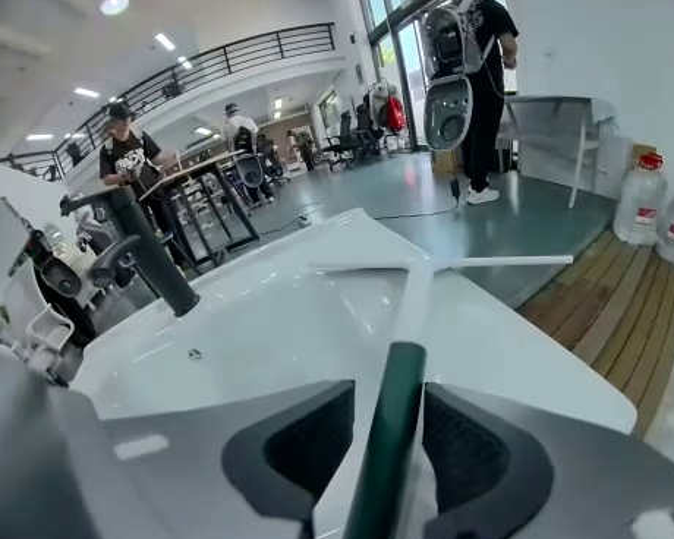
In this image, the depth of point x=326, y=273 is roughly 0.26 m.
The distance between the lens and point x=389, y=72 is 3.53 m.
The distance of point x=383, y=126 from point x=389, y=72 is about 1.30 m.
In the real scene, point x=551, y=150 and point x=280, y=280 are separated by 2.33 m, point to point.
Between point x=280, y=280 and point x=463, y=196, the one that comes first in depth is point x=280, y=280.
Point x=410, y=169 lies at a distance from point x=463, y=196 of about 1.45 m.
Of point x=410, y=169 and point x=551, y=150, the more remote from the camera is point x=410, y=169.
